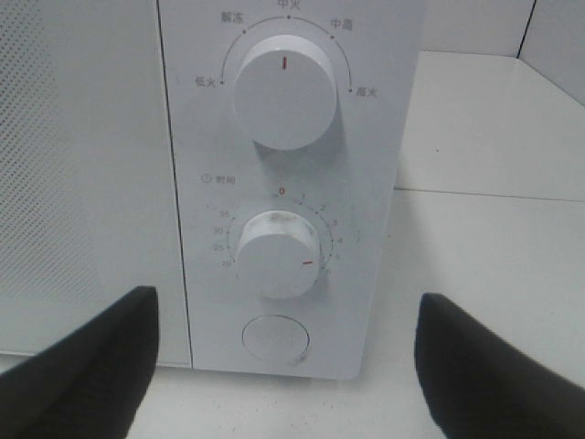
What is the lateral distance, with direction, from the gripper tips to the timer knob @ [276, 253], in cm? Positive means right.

-0.5

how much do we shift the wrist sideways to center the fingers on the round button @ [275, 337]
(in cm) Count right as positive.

-0.7

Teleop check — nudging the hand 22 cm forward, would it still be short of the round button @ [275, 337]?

no

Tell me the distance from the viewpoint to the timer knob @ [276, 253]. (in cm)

19.2

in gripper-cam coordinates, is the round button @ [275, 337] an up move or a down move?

down

